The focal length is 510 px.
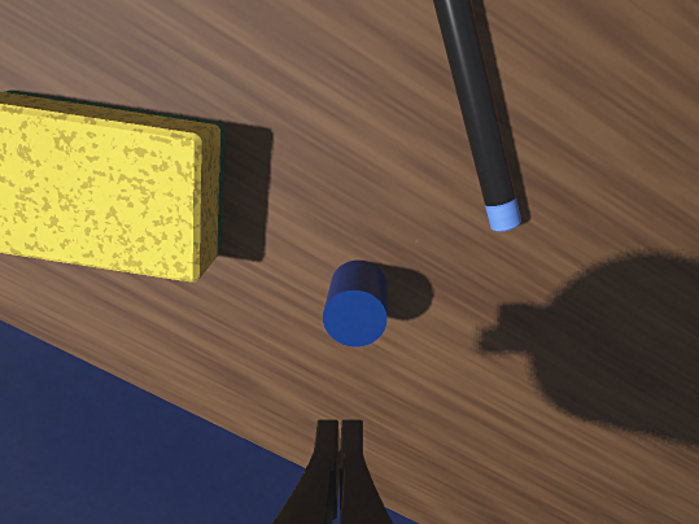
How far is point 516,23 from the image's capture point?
18.6 cm

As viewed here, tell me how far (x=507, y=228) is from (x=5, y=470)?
36.9 cm

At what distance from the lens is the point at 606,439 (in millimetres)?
254

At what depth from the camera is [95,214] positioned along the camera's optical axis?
0.191 metres

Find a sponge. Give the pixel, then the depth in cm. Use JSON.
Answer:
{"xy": [92, 183], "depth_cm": 18.7}

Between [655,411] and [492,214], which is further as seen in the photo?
[655,411]

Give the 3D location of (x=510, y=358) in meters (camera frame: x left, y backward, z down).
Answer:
(-0.076, -0.240, 0.045)

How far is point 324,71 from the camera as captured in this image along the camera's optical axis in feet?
0.646

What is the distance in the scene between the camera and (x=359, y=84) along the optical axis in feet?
0.649

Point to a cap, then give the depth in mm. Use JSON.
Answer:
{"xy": [357, 304], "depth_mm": 200}

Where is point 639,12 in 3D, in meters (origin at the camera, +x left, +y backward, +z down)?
(-0.102, -0.182, -0.088)

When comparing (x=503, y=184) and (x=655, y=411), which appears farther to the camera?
(x=655, y=411)

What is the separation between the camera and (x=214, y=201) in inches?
8.11

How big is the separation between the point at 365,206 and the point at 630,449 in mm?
183

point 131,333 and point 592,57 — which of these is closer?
point 592,57

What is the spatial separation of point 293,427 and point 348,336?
0.086 m

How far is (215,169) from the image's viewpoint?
201mm

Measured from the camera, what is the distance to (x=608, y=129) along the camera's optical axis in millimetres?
198

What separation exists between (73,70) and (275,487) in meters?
0.379

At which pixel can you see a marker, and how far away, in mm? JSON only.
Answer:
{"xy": [475, 95], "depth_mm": 185}
